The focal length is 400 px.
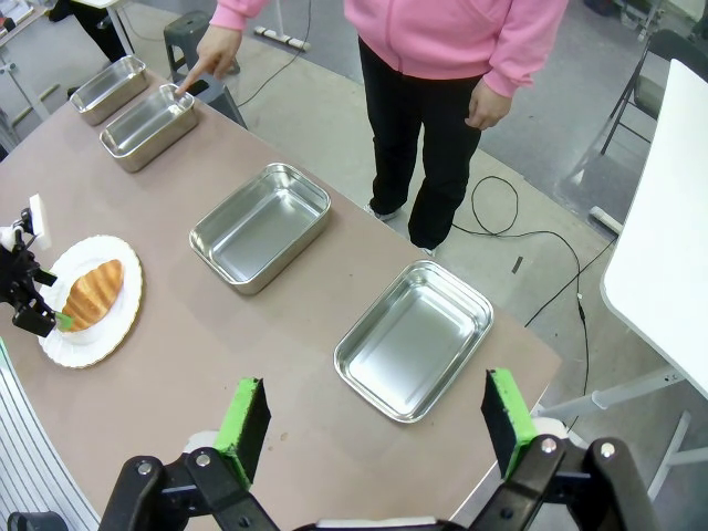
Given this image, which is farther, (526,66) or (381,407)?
(526,66)

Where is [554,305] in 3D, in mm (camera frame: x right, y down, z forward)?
(809, 131, 1472)

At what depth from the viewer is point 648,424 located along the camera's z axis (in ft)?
3.99

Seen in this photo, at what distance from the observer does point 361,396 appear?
478 millimetres

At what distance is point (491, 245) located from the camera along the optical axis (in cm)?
160.3

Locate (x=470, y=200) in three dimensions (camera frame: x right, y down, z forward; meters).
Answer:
(0.516, -0.324, 1.707)

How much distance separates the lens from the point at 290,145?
74.60 inches

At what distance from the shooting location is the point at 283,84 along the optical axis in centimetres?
212.1

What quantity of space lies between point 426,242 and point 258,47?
187.4 cm

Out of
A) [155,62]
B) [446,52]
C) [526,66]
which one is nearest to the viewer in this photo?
[526,66]

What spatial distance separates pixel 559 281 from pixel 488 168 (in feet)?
2.10

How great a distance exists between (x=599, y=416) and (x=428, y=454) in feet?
3.99

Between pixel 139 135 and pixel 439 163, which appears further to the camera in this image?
pixel 439 163

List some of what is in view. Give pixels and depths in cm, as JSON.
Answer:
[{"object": "pan", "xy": [149, 124], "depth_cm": 70.8}]

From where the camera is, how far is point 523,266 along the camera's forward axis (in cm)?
155.6

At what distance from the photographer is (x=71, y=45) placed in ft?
8.09

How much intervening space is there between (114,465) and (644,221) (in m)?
0.94

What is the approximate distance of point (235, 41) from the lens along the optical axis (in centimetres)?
63.9
